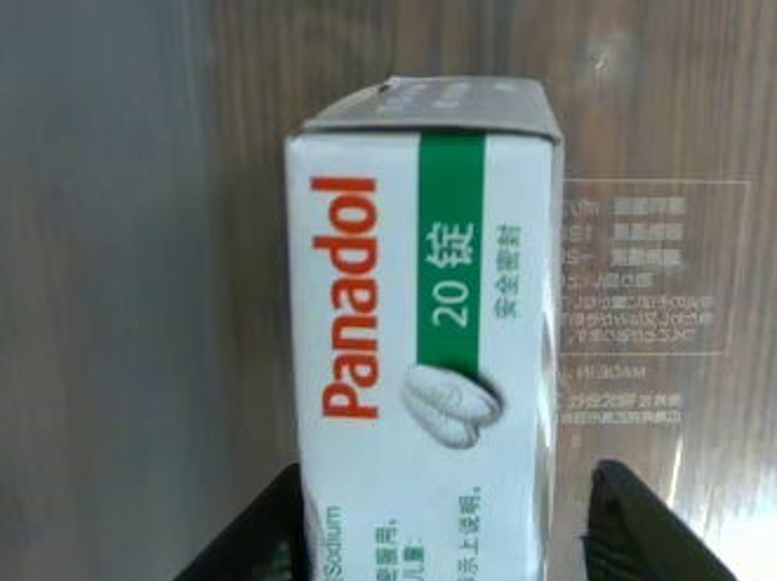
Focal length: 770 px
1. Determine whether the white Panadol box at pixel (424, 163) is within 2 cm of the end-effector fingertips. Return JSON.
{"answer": false}
